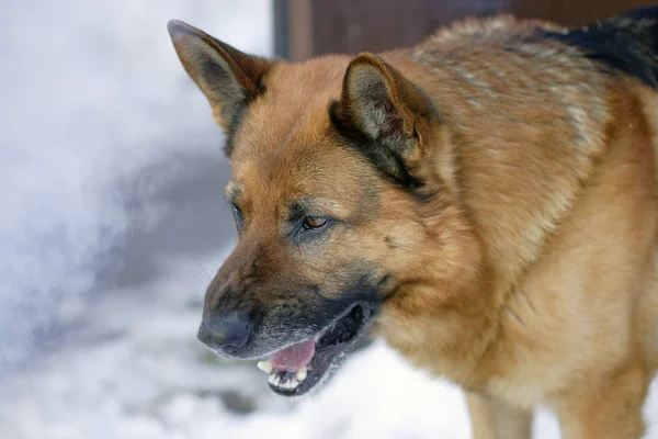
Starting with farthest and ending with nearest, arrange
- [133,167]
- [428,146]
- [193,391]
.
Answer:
[133,167]
[193,391]
[428,146]

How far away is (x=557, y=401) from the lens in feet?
8.14

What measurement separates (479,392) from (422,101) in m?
1.16

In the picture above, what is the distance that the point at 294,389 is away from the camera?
8.22ft

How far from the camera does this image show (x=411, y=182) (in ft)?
7.39

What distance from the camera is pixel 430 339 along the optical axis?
2.54 meters

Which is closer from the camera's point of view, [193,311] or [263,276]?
[263,276]

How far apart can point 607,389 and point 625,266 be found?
1.43 ft

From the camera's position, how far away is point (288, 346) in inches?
97.1

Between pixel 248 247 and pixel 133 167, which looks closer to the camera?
pixel 248 247

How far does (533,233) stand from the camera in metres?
2.36

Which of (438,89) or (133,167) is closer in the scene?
(438,89)

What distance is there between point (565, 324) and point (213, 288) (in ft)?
3.90

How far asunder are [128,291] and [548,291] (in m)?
2.89

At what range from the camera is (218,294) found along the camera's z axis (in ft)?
7.34

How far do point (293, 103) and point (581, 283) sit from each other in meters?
1.16

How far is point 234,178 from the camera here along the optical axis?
8.02 ft

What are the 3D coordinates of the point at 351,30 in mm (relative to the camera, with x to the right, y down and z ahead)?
(158, -1330, 4879)

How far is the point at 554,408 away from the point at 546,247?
62 cm

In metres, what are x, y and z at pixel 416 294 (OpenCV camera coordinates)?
(0.30, 0.26, 2.39)

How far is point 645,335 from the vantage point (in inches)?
101

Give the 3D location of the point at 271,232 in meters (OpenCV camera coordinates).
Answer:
(-0.19, 0.04, 2.29)

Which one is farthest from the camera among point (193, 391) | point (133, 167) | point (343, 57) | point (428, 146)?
point (133, 167)
